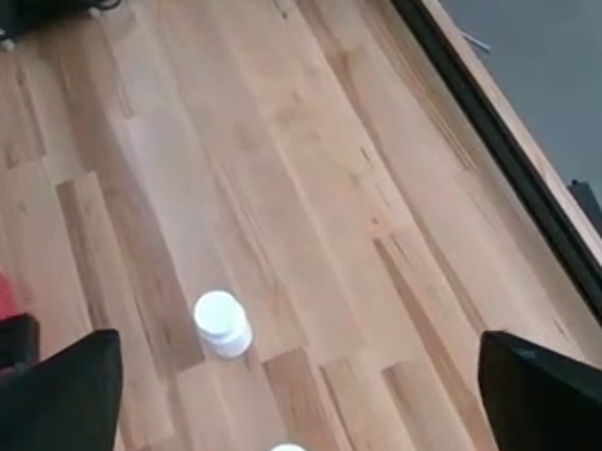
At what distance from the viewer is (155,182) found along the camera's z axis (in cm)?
61.3

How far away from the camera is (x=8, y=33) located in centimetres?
68.7

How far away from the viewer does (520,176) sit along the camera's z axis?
0.586 m

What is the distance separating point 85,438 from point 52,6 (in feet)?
2.362

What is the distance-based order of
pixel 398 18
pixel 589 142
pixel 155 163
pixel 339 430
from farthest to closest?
1. pixel 589 142
2. pixel 398 18
3. pixel 155 163
4. pixel 339 430

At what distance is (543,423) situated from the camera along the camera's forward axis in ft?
0.295

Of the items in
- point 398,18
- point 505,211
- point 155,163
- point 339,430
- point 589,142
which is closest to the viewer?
point 339,430

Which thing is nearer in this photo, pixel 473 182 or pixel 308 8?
pixel 473 182

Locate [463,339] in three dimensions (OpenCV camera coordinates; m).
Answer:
(0.136, 0.096, 0.533)

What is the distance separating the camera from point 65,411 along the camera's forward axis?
3.04 inches

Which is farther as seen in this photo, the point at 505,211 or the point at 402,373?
the point at 505,211

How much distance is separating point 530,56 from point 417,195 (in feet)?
4.300

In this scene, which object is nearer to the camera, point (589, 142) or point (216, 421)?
point (216, 421)

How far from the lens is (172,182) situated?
61.2 centimetres

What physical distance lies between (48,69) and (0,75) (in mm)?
56

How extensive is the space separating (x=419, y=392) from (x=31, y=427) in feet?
1.570

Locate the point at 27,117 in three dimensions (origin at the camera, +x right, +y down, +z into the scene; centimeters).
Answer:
(-29.7, -11.7, 65.6)

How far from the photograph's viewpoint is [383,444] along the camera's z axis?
1.634 ft

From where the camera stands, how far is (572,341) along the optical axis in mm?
528

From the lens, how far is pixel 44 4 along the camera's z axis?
69.3 centimetres

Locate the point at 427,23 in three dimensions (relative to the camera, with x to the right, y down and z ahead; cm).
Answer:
(13.1, -21.1, 67.1)

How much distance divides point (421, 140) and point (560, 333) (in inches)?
8.59

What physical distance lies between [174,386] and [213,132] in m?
0.260
